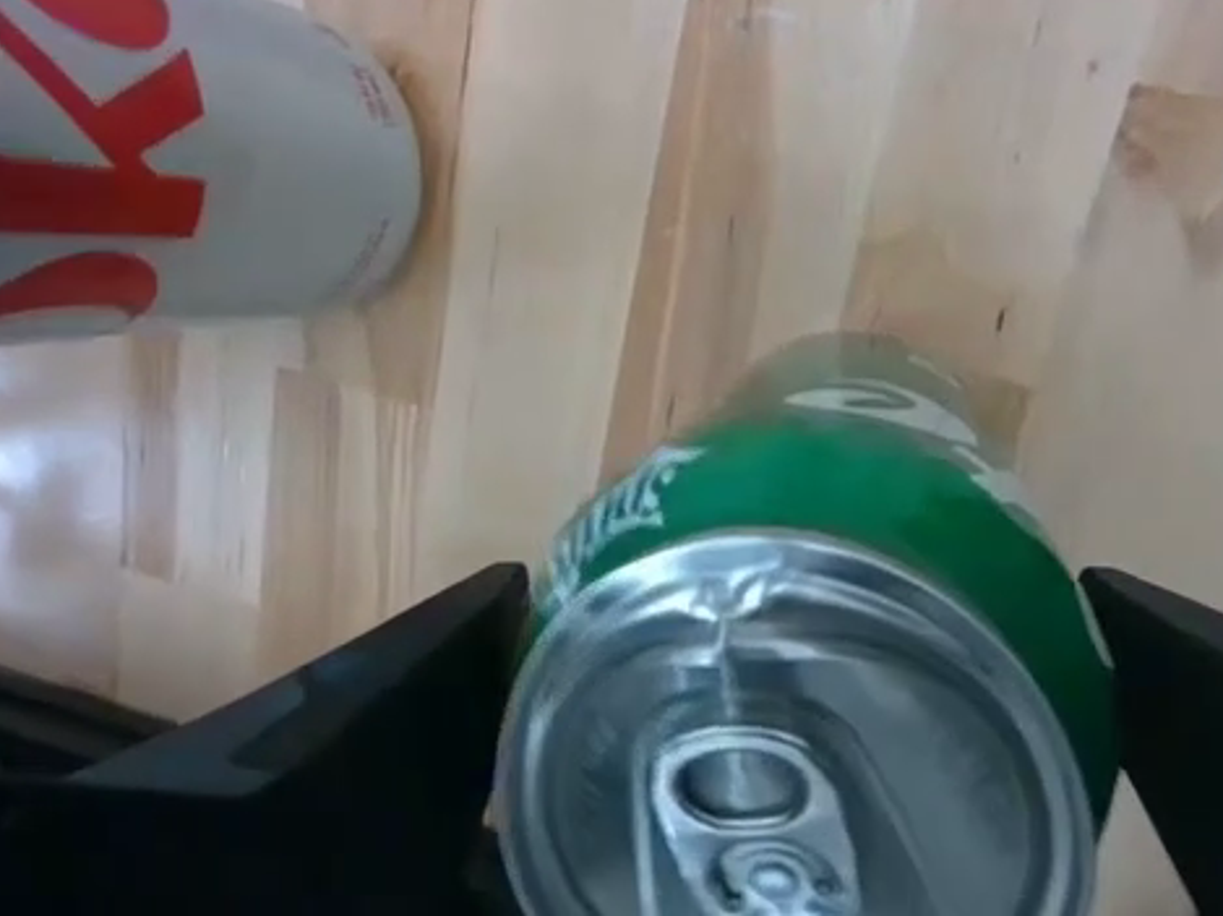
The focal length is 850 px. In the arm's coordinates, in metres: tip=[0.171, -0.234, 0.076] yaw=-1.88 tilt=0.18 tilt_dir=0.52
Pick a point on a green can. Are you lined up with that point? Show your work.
Green can: pixel (804, 661)
Going straight down, the gripper lands at: (805, 601)
Error right in the image ≈ 0.001 m
Error up in the image ≈ 0.009 m (measured in the arm's xy plane; from this camera angle, the point appears below the landing spot)
Image right, in the arm's axes = (cos(yaw), sin(yaw)) = (cos(-1.88), sin(-1.88)) = (-0.304, -0.953)
Image up, in the arm's axes = (-sin(yaw), cos(yaw)) = (0.953, -0.304)
Move = error right × image right + error up × image up = 0.001 × (-0.304, -0.953) + 0.009 × (0.953, -0.304) = (0.008, -0.004) m
Target = tip + move = (0.171, -0.234) + (0.008, -0.004) = (0.179, -0.238) m
Length of the move = √(0.008² + (-0.004)²) = 0.009 m
Lined up (within 0.02 m)? 0.009 < 0.02, so yes
